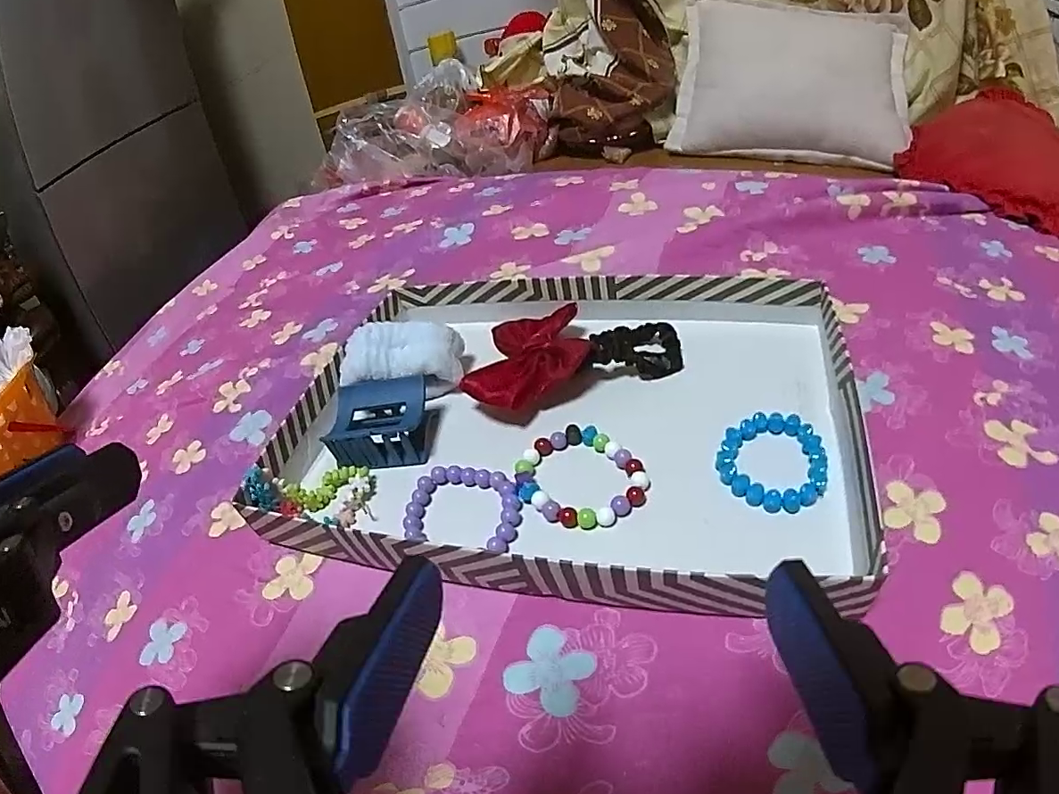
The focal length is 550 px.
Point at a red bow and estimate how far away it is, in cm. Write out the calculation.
Location: (541, 361)
Opposite edges: (460, 384), (586, 339)
Size in pixels = sqrt((586 - 460)**2 + (384 - 339)**2) = 134 px
Real size ~ 8.3 cm
Distance = focal length * real size / size in pixels = 550 * 8.3 / 134 = 34.1 cm
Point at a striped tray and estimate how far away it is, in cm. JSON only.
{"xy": [724, 594], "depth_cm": 20.5}
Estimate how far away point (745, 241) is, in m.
0.45
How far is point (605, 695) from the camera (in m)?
0.20
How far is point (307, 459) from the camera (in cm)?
32.1
